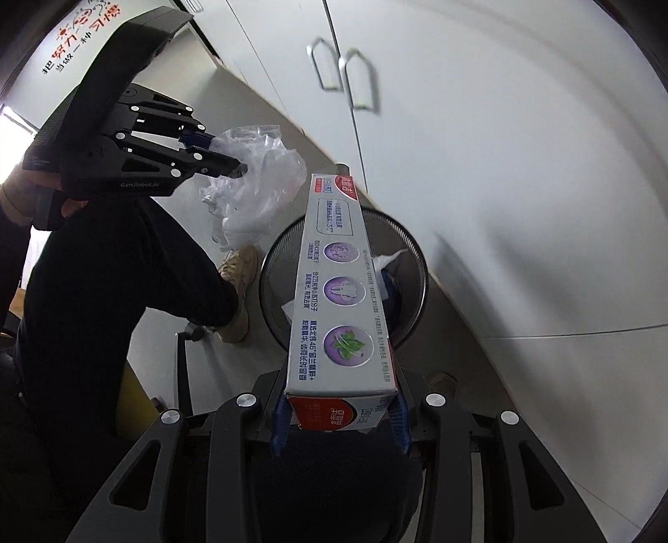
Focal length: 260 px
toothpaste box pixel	(337, 287)
